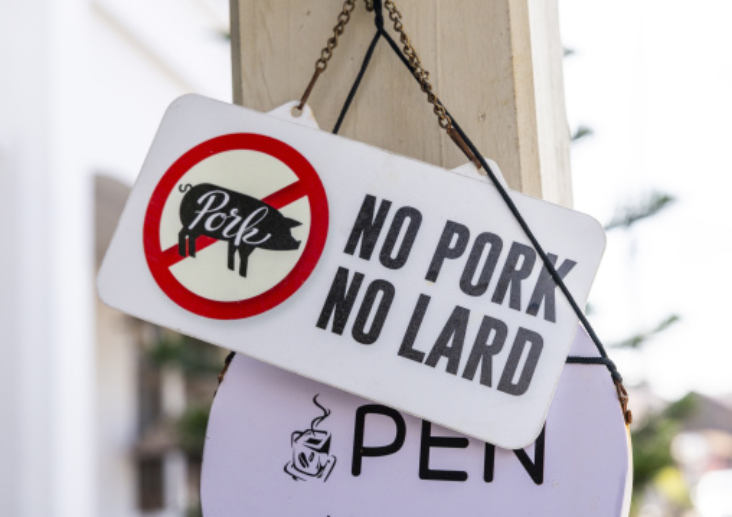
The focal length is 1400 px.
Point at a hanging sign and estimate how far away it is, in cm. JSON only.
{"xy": [353, 268], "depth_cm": 82.1}
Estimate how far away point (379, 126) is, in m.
0.911
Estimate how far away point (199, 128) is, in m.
0.850
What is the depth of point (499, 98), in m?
0.889
